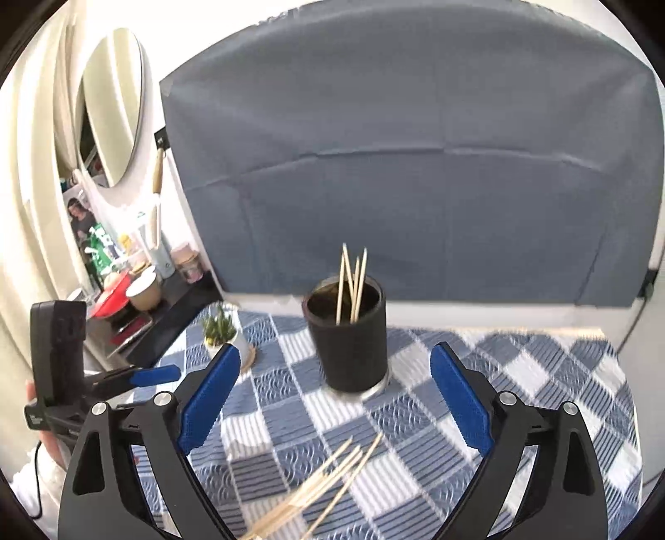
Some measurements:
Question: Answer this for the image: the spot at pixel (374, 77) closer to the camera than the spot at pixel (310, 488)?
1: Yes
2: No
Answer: 2

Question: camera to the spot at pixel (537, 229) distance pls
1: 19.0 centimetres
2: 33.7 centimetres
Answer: 2

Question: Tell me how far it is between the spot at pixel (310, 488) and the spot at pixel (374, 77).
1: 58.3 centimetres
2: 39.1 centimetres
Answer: 1

